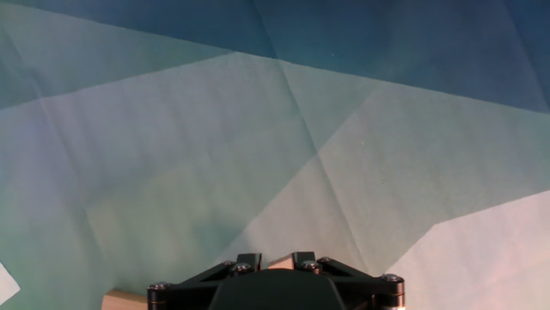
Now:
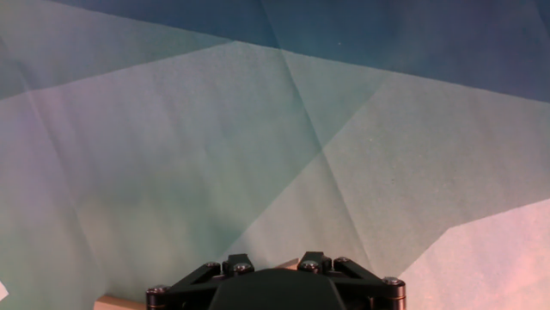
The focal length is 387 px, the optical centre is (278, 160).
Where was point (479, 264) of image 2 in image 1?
[462, 258]
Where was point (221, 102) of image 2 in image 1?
[222, 109]
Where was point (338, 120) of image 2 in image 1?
[331, 126]
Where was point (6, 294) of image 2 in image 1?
[18, 289]
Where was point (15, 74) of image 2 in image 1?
[26, 82]
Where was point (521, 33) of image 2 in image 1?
[499, 45]
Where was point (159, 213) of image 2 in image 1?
[164, 213]
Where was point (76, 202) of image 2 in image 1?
[85, 203]
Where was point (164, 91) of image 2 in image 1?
[169, 98]
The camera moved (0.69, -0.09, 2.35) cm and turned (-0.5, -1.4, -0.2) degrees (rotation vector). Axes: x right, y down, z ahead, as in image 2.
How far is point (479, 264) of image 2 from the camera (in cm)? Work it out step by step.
In image 1: (462, 258)
Lens distortion: small
Without the rotation = (462, 258) rotated by (0.5, 1.4, 0.2) degrees = (473, 256)
Disparity in y = 256 - 264 = -8 px, too small to triangulate
Depth: about 32.4 cm
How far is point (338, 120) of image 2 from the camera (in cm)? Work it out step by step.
In image 1: (331, 126)
Lens distortion: small
Without the rotation = (331, 126) rotated by (0.5, 1.4, 0.2) degrees = (341, 123)
Disparity in x = 341 - 338 = 3 px, too small to triangulate
Depth: about 32.7 cm
